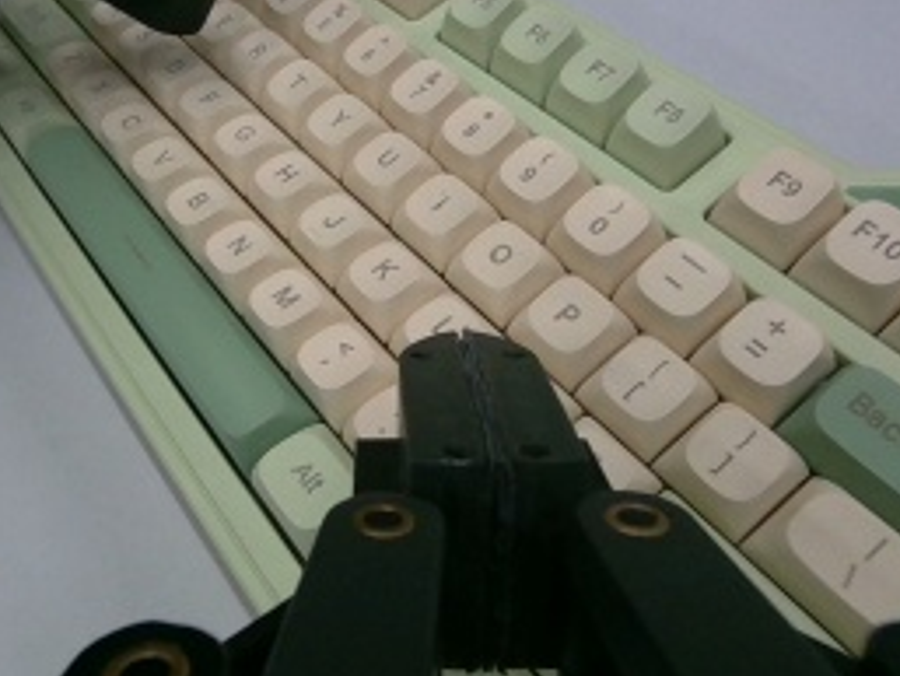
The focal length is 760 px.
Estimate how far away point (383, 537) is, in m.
0.067
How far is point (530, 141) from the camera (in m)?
0.161
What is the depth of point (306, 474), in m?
0.136
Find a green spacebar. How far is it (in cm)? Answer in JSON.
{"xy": [243, 394], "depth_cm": 14.8}
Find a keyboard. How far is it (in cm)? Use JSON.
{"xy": [309, 183], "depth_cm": 17.2}
